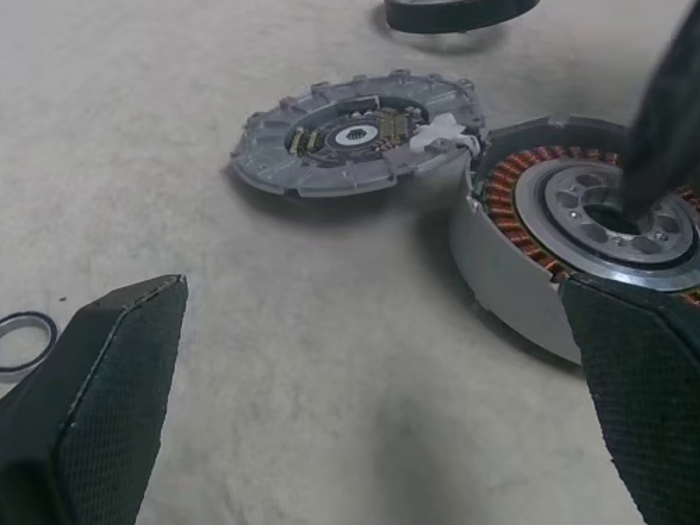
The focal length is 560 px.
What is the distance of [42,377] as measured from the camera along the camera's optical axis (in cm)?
6.1

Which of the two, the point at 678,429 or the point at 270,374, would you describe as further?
the point at 270,374

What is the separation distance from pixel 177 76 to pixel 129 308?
156 mm

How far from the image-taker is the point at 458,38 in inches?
10.08

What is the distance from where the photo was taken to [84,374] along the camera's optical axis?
2.41 inches

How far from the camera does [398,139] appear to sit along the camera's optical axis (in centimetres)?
16.1

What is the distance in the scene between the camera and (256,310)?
0.132 meters

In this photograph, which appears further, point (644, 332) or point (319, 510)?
point (319, 510)

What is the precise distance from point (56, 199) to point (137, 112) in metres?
0.049

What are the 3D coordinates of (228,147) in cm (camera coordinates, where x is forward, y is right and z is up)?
(17.7, -4.0, 3.7)

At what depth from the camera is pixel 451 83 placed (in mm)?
179

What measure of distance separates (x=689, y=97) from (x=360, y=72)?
13.3 cm

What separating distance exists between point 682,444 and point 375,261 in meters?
0.089

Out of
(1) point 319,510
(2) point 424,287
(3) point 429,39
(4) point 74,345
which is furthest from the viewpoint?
(3) point 429,39

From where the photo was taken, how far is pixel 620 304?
8.2cm

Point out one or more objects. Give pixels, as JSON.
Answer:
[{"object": "small dark ring", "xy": [16, 343]}]

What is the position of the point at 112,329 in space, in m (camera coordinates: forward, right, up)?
(0.067, -0.030, -0.008)

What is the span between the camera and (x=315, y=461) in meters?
0.106
